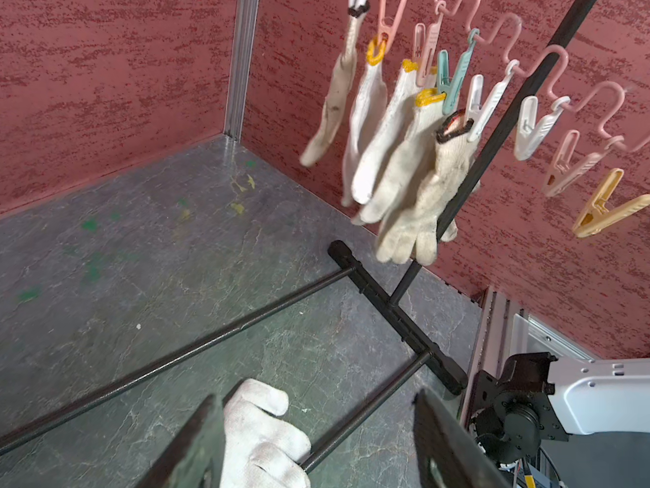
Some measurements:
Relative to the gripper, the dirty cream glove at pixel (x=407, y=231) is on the right.
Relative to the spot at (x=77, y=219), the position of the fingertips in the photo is lower.
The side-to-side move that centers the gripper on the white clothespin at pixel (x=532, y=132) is 7.8 inches to the right.
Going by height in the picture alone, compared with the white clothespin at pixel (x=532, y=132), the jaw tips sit lower.
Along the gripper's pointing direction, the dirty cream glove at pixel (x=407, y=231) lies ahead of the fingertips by 10.8 inches.
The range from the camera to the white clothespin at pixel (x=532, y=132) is 12.2 inches.
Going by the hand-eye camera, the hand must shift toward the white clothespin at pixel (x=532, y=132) up.
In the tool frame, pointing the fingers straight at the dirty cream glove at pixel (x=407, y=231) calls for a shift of 4.0 inches to the right and 3.9 inches down.
